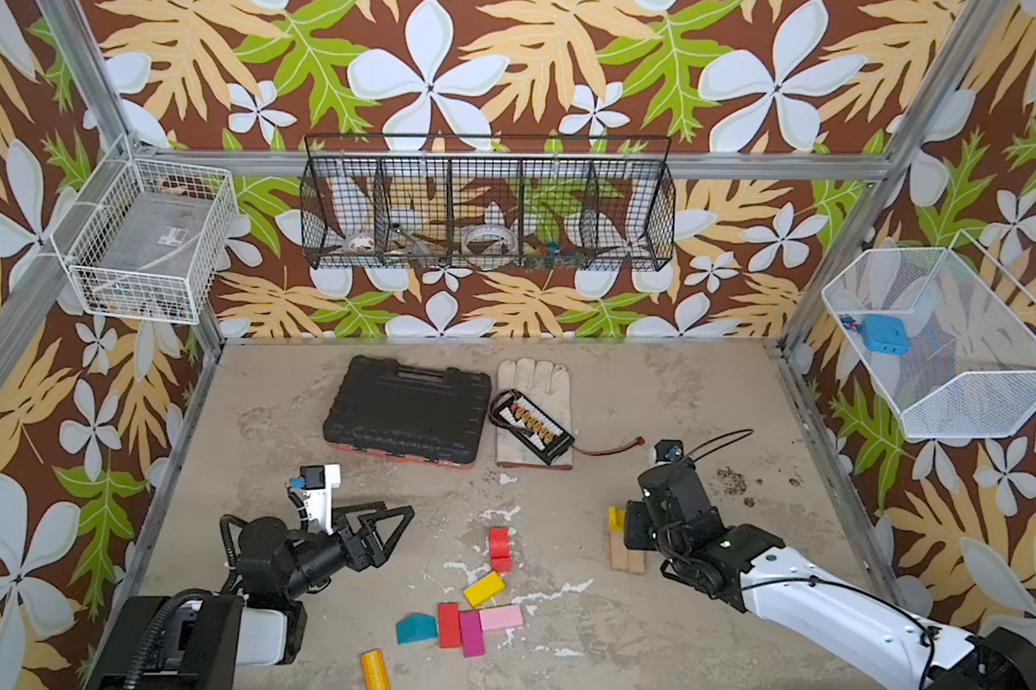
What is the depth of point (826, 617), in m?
0.519
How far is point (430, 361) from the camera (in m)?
1.192
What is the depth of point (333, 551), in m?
0.770
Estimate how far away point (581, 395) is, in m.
1.145
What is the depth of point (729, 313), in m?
1.223
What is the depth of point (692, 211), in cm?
102.7
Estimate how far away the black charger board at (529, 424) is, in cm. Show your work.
Edge pixels: (494, 397), (564, 451)
True span ≈ 16.1 cm
Apparent span = √((564 − 494)² + (451 − 397)²) = 88 px
Focal length ≈ 600 px
Distance from the camera = focal length × true span / apparent span = 600 × 16.1 / 88 = 109.8 cm
